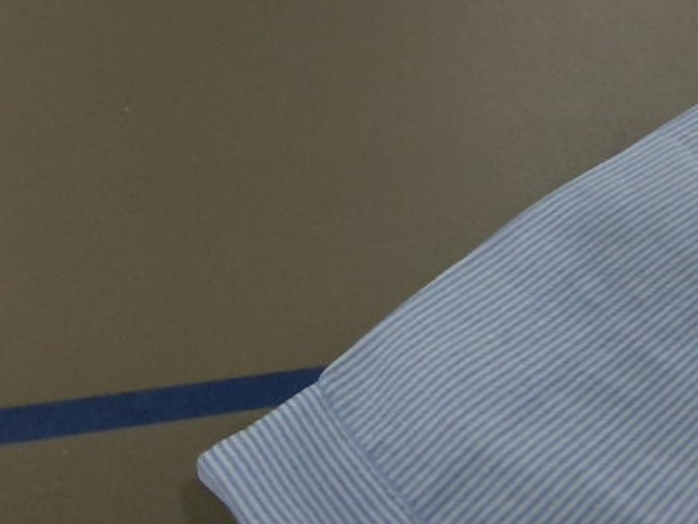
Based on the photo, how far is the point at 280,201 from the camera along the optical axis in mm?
241

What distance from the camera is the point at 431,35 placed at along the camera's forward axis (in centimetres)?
28.7

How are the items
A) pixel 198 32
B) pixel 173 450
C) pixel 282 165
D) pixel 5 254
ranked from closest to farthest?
pixel 173 450 < pixel 5 254 < pixel 282 165 < pixel 198 32

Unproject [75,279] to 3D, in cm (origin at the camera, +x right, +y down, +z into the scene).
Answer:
(-8.0, 0.5, 22.1)

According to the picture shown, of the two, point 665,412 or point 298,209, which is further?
point 298,209

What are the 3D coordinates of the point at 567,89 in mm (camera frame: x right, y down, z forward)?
(85, -67, 280)

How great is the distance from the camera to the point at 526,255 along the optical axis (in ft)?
0.783

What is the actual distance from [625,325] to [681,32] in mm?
151

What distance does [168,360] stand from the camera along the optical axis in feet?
0.695

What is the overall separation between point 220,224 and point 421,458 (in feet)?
0.315

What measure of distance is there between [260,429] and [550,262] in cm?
10.8

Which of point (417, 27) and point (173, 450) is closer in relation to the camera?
point (173, 450)

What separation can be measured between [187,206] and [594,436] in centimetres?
14.1

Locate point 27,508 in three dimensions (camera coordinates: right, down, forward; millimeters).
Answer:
(-80, 61, 191)

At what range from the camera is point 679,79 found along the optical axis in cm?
29.0

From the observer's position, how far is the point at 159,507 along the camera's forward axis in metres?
0.194

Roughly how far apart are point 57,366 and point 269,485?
6.8 centimetres

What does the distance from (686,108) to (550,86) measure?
56mm

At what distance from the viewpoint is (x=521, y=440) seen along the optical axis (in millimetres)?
200

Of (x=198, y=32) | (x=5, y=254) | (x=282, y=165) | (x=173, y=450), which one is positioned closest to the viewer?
(x=173, y=450)

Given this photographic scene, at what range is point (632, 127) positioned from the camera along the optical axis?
10.80 inches

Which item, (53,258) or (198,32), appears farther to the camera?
(198,32)

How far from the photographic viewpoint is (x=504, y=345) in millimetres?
219
